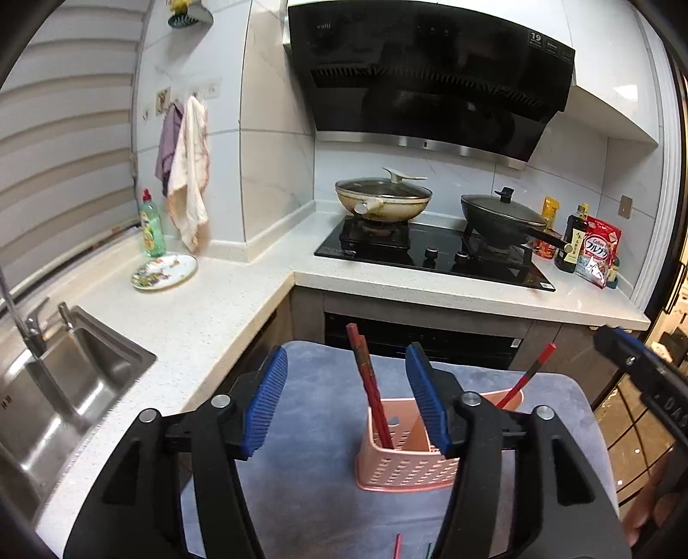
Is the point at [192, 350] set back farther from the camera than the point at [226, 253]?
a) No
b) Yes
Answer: a
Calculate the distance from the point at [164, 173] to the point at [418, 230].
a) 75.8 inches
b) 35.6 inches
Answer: b
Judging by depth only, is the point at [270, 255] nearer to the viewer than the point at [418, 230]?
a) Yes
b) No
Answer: a
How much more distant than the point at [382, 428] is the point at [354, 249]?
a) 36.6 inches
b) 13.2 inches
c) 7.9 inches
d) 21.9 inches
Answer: d
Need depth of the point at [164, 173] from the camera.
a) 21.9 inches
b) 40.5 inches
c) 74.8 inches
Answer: a
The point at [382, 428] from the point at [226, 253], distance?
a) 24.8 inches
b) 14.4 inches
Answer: a
